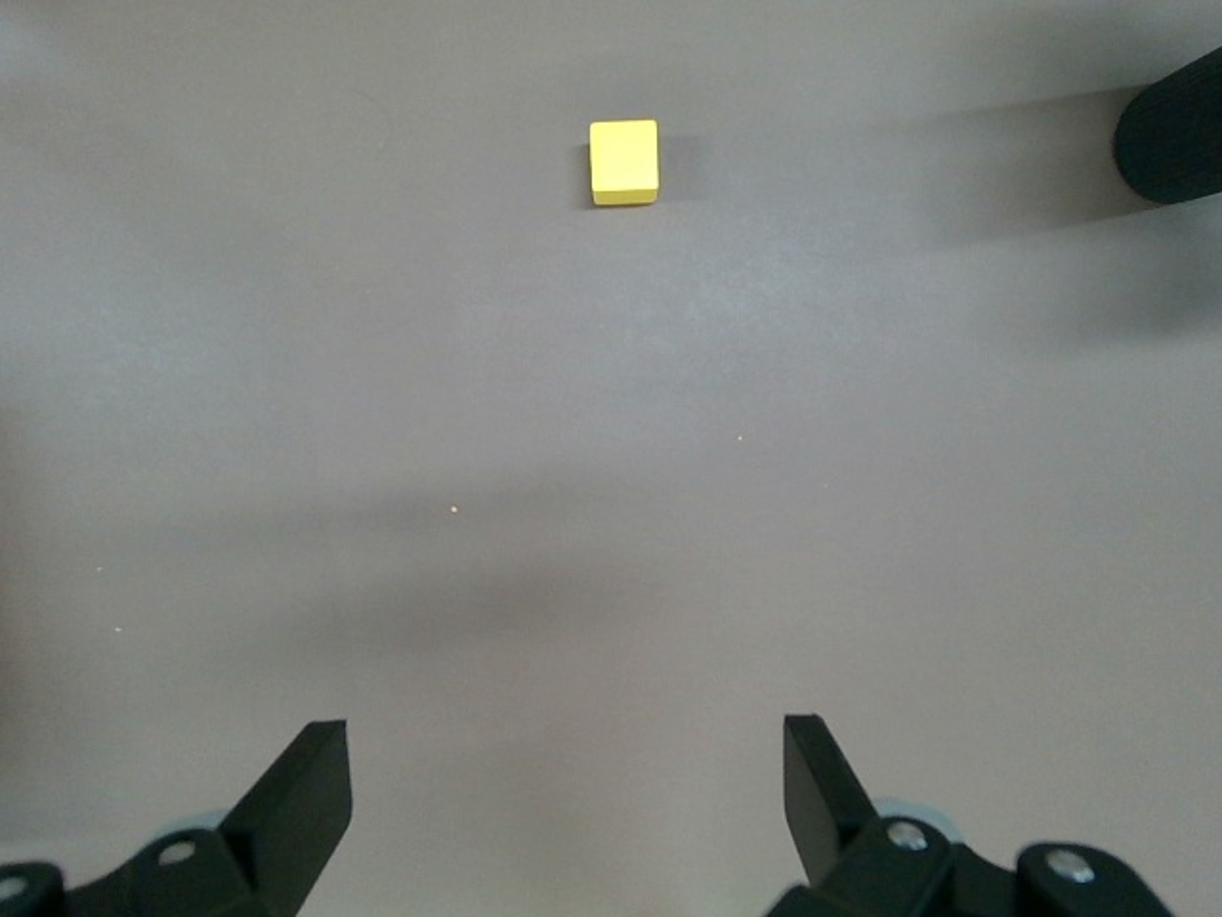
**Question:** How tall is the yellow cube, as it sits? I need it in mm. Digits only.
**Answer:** 46

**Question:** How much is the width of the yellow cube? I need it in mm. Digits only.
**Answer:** 49

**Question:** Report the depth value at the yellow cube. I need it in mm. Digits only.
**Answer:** 541

